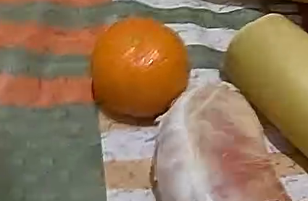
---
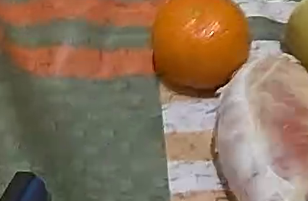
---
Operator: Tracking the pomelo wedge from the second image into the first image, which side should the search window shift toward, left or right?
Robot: left
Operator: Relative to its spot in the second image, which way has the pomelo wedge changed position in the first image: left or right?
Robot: left
